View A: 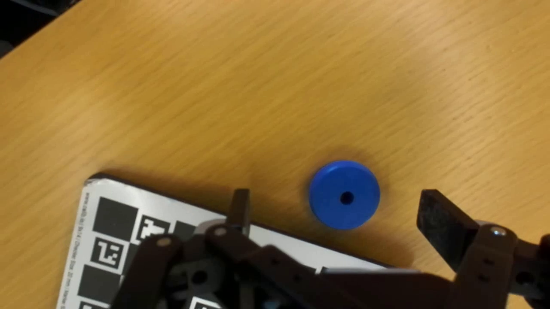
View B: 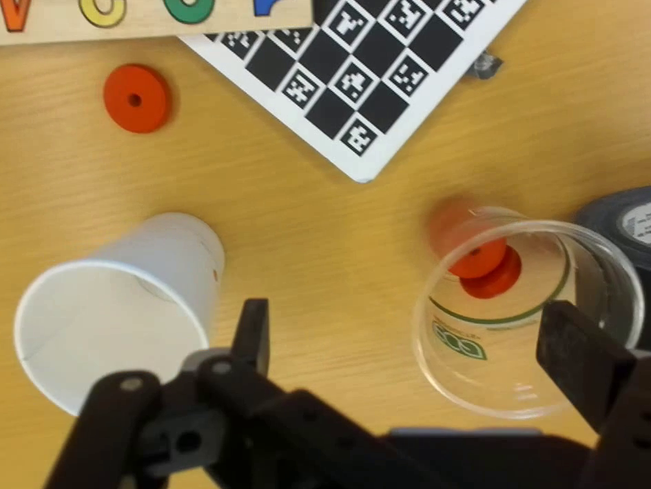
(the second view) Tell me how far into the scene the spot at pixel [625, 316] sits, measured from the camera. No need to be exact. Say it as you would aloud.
Twenty-two centimetres

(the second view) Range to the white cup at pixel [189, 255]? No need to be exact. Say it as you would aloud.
Twenty-six centimetres

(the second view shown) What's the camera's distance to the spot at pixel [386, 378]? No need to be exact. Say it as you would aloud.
Thirty-six centimetres

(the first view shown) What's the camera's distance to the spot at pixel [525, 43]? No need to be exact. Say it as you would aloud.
Sixteen centimetres

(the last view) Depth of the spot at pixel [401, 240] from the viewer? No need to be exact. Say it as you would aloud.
Thirty-two centimetres

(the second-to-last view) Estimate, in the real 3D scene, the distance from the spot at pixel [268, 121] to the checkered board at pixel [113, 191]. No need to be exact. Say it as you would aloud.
Nine centimetres

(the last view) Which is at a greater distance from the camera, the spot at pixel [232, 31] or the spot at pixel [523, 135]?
The spot at pixel [523, 135]

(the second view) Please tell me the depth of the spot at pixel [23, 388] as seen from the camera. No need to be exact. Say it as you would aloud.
Thirty-seven centimetres

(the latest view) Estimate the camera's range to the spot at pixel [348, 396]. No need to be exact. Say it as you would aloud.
Thirty-six centimetres

